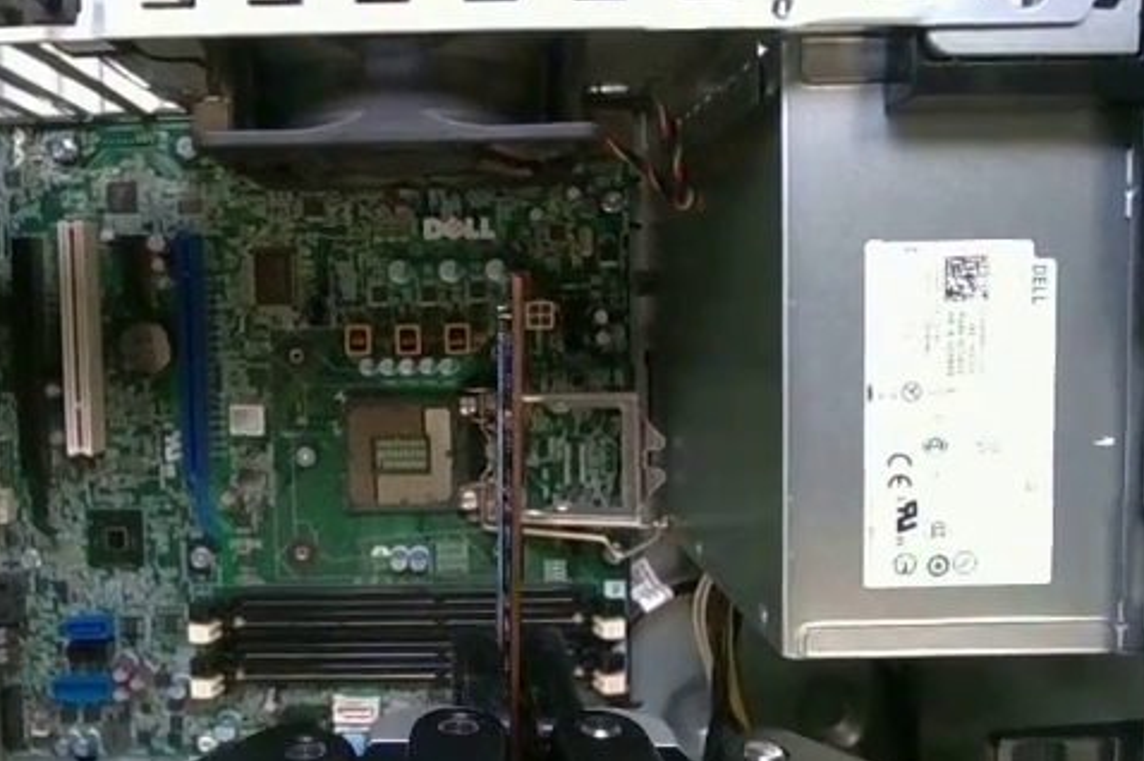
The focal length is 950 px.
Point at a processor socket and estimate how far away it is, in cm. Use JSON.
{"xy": [396, 458], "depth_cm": 35.8}
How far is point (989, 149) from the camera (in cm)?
20.6
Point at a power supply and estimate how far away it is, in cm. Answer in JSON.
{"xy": [953, 412], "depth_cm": 21.0}
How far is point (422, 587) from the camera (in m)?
0.360
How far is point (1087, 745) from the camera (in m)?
0.216
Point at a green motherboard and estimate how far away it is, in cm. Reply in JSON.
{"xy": [274, 293], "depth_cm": 35.4}
